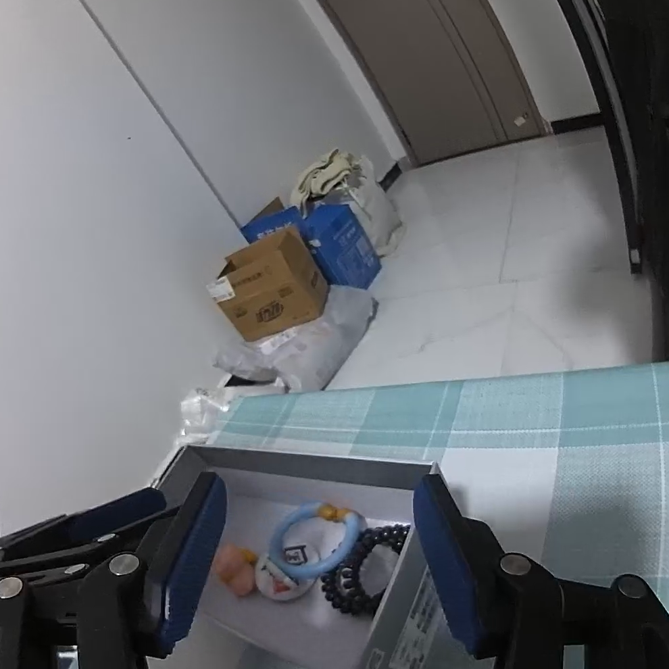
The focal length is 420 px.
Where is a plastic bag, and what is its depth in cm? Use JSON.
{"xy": [301, 357], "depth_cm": 104.6}
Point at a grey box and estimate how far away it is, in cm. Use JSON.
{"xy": [380, 653], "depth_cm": 12.3}
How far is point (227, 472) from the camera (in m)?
0.277
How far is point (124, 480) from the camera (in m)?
0.971
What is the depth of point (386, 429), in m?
0.282
